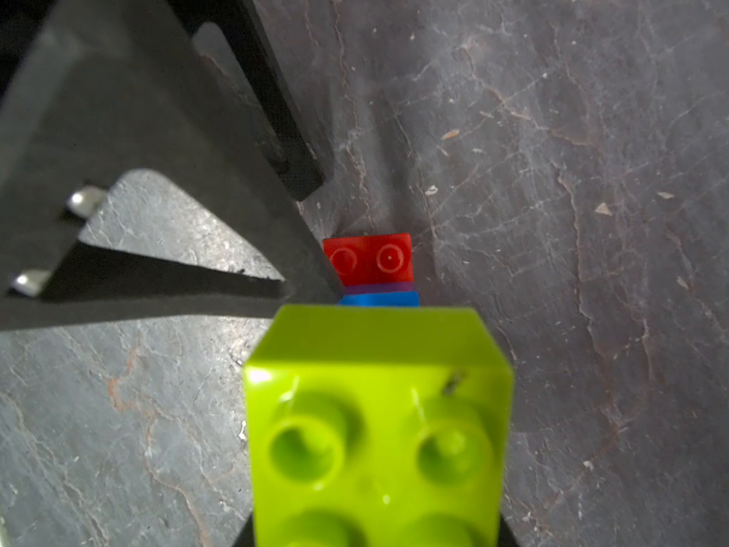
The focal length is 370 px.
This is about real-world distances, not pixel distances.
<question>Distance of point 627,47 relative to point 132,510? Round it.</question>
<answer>Approximately 27 cm</answer>
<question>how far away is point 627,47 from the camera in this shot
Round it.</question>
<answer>Approximately 14 cm</answer>
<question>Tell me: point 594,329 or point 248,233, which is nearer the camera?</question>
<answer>Point 248,233</answer>
